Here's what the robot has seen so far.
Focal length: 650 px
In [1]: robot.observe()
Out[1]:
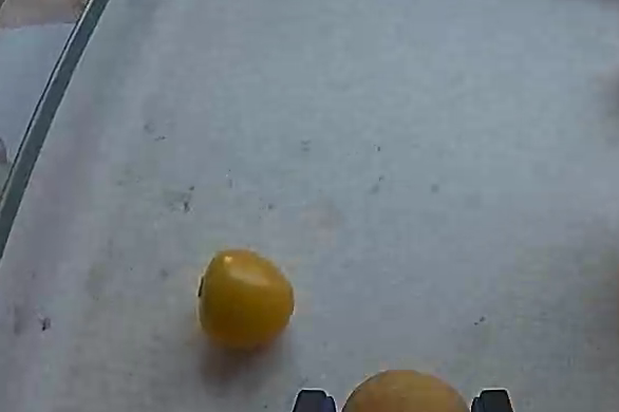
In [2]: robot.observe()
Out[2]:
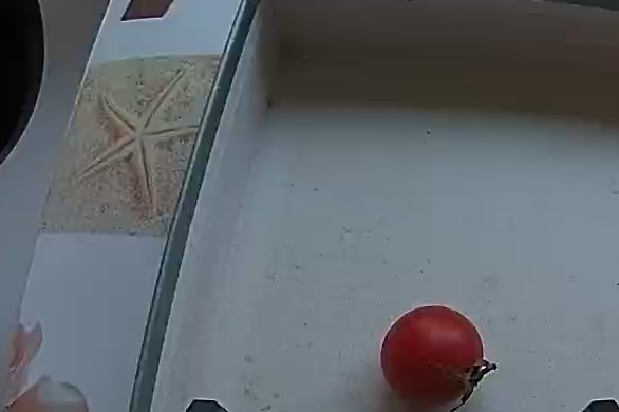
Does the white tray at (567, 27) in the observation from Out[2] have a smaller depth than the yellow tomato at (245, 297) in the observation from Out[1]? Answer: Nope
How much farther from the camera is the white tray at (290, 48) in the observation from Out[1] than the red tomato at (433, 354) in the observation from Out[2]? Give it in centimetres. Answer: 4.6 cm
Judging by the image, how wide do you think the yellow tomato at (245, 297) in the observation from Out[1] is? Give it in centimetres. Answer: 2.2 cm
